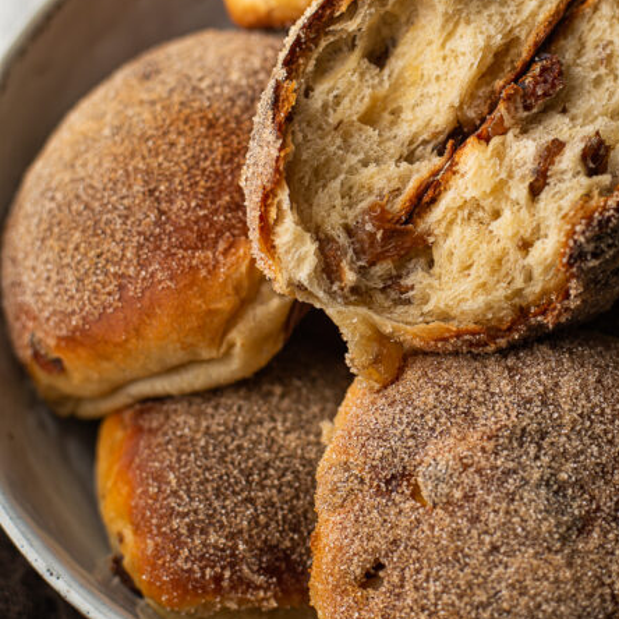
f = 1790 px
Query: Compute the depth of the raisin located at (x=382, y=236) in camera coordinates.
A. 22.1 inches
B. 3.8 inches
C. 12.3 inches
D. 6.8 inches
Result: C.
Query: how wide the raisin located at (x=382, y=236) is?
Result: 0.4 inches.
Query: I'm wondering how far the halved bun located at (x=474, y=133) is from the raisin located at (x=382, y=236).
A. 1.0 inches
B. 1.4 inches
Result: A.
